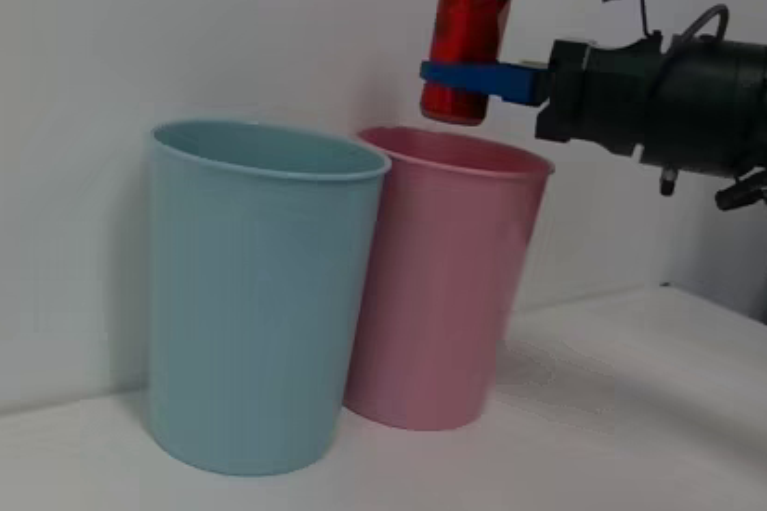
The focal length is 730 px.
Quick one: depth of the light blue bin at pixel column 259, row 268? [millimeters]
424 millimetres
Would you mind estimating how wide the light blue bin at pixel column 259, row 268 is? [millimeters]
132 millimetres
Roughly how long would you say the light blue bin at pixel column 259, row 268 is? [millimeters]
253 millimetres
